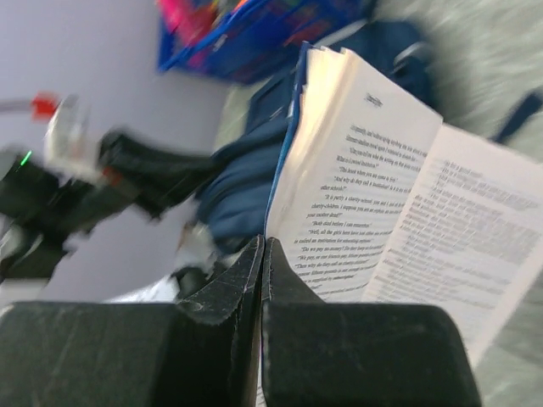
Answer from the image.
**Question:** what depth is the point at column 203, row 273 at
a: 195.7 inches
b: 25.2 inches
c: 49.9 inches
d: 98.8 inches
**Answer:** b

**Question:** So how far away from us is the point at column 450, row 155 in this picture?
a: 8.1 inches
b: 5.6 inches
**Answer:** a

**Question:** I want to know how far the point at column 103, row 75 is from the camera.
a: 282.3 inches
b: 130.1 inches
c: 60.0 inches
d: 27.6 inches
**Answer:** d

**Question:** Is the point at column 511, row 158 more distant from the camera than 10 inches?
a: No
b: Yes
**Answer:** a

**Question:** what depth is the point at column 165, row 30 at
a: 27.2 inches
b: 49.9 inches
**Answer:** a

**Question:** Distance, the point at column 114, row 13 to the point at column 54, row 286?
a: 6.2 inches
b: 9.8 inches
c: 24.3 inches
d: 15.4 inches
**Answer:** c

